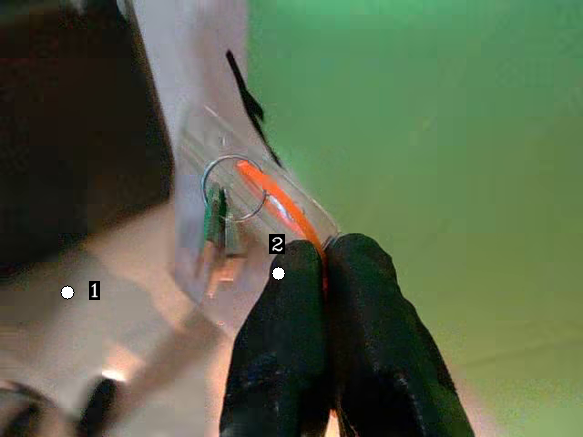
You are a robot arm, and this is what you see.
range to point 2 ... 8.0 cm.
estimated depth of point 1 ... 82.7 cm.
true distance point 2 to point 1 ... 91.2 cm.
